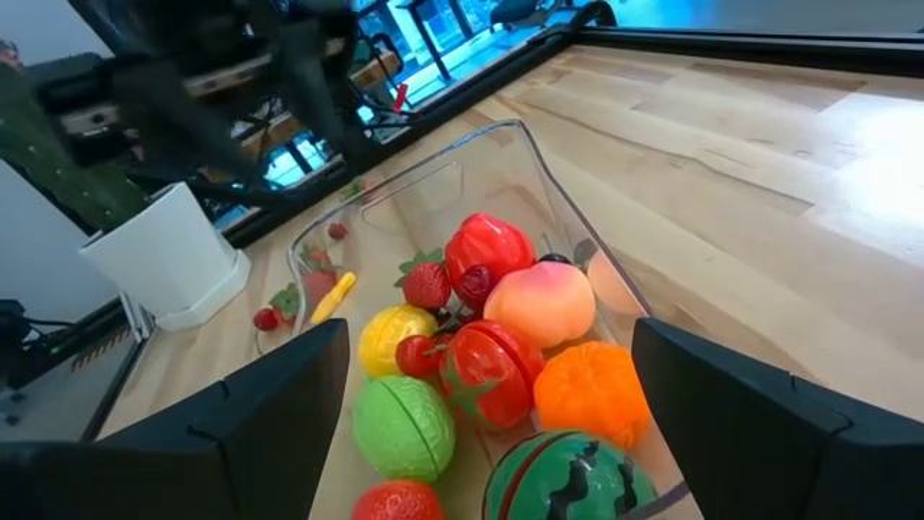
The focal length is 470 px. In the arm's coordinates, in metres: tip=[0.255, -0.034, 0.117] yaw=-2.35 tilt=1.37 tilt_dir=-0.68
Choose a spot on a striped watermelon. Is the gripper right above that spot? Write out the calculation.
Striped watermelon: pixel (566, 477)
Spot straight below the gripper: (602, 495)
Error right in the picture ≈ -0.010 m
Error up in the picture ≈ 0.007 m
Picture right, in the arm's axes = (cos(yaw), sin(yaw)) = (cos(-2.35), sin(-2.35)) = (-0.703, -0.711)
Picture up, in the arm's axes = (-sin(yaw), cos(yaw)) = (0.711, -0.703)
Move = error right * picture right + error up * picture up = -0.010 * (-0.703, -0.711) + 0.007 * (0.711, -0.703) = (0.012, 0.002) m
Goal = tip + move = (0.255, -0.034) + (0.012, 0.002) = (0.267, -0.032) m
Distance to move = sqrt(0.012^2 + 0.002^2) = 0.012 m
Lined up (within 0.02 m)? 0.012 < 0.02, so yes
